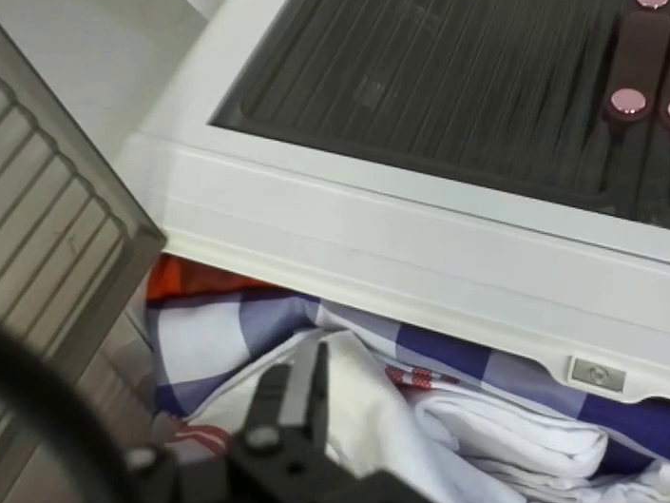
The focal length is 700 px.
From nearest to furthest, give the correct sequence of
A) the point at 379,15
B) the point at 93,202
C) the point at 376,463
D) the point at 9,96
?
the point at 9,96 < the point at 93,202 < the point at 376,463 < the point at 379,15

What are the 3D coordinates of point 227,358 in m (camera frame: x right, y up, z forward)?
(-0.054, -0.055, 0.358)

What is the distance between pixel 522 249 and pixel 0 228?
0.192 m

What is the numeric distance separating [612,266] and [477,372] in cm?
7.7

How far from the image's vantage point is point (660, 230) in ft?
0.896

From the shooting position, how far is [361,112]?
0.334 meters

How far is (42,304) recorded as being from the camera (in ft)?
0.885

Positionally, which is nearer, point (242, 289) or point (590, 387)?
point (590, 387)

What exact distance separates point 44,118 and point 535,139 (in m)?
0.199

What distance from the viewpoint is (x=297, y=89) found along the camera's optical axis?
1.142 feet

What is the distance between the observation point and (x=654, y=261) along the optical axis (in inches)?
10.44

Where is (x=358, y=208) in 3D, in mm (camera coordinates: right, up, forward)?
(10, 18, 297)

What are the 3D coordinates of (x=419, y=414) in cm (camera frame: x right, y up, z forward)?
(4.2, -8.1, 33.9)

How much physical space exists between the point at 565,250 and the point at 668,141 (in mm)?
77

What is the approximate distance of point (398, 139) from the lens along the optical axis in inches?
12.64

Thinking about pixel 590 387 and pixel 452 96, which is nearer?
pixel 590 387

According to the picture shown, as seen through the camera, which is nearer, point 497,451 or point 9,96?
point 9,96

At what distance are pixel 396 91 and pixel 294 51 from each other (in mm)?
63

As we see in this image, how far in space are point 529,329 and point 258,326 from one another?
14.8 cm

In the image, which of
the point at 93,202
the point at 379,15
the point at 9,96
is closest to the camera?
the point at 9,96

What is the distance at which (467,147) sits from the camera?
0.313 m

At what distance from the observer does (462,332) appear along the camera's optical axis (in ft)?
0.873

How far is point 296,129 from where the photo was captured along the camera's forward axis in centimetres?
33.2
